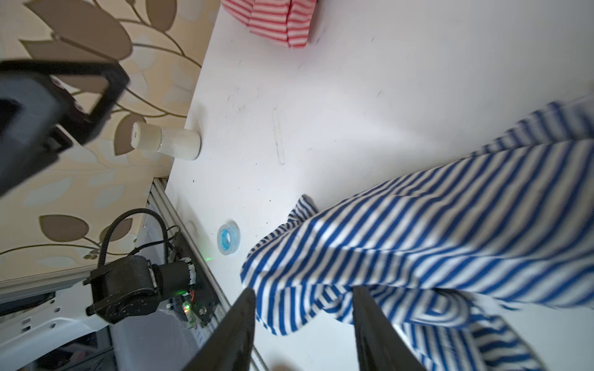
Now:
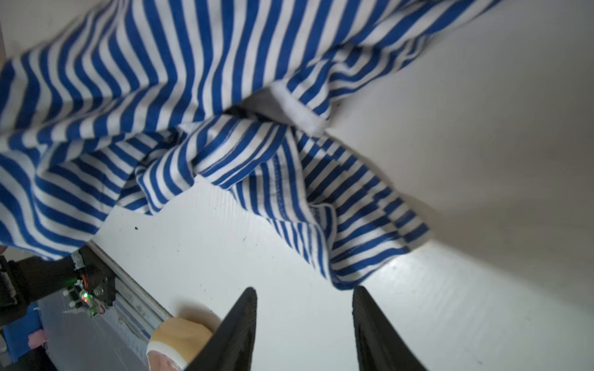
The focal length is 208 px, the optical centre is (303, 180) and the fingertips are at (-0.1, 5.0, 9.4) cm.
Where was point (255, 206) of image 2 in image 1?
[428, 350]
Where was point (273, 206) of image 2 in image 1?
[449, 361]
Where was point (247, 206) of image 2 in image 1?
[419, 346]
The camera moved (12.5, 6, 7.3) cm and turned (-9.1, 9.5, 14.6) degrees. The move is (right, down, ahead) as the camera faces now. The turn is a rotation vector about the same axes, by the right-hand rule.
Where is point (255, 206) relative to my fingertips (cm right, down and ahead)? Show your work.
Match in image 1: (428, 350)
Lens distortion: small
Without the rotation = (428, 350) rotated by (9.1, -9.5, -14.6) degrees = (404, 264)
Shift in x = 404 − 255 = 149 px
Pixels from centre = 404 − 303 = 101 px
Depth = (focal length × move right − pixels from centre × move ahead) ÷ shift = (208 × 12.5 − 101 × 7.3) ÷ 149 = (2600 − 737.3) ÷ 149 = 1862.7 ÷ 149 = 12.5 cm
Right of the camera = (x − centre x) × depth ÷ focal length = (255 − 303) × 12.5 ÷ 208 = -2.9 cm
Down from the camera = (y − centre y) × depth ÷ focal length = (206 − 180) × 12.5 ÷ 208 = 1.6 cm
Offset = (right, down, depth) − fingertips = (-2.9, 1.6, 12.5) − (-0.1, 5.0, 9.4) = (-2.8, -3.4, 3.1) cm
Between the fingers? no
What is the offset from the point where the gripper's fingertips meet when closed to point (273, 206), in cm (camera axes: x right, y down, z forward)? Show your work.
Match in image 1: (449, 361)
Lens distortion: small
Without the rotation = (449, 361) rotated by (9.1, -9.5, -14.6) degrees = (420, 267)
Shift in x = 420 − 273 = 147 px
Pixels from centre = 420 − 303 = 117 px
Depth = (focal length × move right − pixels from centre × move ahead) ÷ shift = (208 × 12.5 − 117 × 7.3) ÷ 147 = (2600 − 854.1) ÷ 147 = 1745.9 ÷ 147 = 11.9 cm
Right of the camera = (x − centre x) × depth ÷ focal length = (273 − 303) × 11.9 ÷ 208 = -1.7 cm
Down from the camera = (y − centre y) × depth ÷ focal length = (206 − 180) × 11.9 ÷ 208 = 1.5 cm
Offset = (right, down, depth) − fingertips = (-1.7, 1.5, 11.9) − (-0.1, 5.0, 9.4) = (-1.6, -3.5, 2.5) cm
Between the fingers? no
